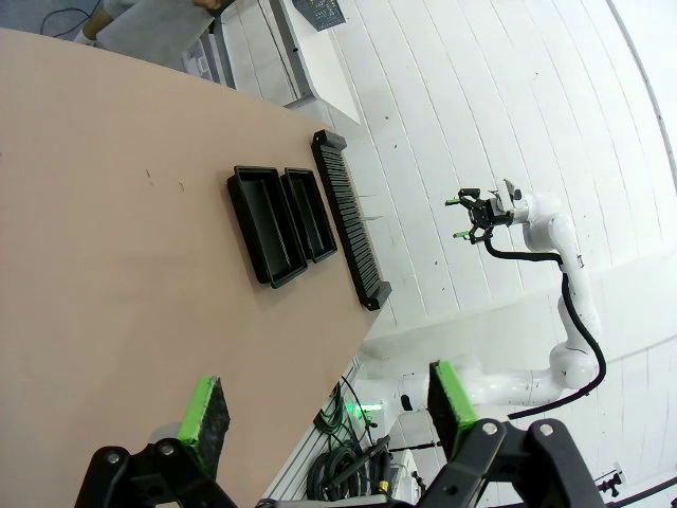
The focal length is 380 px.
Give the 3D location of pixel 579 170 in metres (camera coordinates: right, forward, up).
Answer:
(1.319, 1.773, 0.484)

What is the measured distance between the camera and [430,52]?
1.939 meters

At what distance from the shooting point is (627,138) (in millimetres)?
1638

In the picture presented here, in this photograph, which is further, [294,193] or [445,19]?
[445,19]

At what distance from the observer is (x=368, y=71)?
2062 mm

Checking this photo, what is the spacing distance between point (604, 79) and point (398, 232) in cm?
154.3

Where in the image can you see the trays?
(264, 224)

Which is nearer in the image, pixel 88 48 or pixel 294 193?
pixel 88 48

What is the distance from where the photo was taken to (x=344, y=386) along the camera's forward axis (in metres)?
1.065

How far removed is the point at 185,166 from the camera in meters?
0.469

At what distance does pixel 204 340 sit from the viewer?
1.389 ft

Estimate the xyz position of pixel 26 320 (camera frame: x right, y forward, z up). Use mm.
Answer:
(-243, 226, -48)

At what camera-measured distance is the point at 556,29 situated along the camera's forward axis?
166.0 cm

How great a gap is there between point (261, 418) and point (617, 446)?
2580 mm

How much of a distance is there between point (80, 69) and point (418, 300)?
6.656 feet

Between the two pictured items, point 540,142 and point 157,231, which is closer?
point 157,231

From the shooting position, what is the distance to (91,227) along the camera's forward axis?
12.22 inches

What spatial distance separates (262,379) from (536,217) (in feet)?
2.641
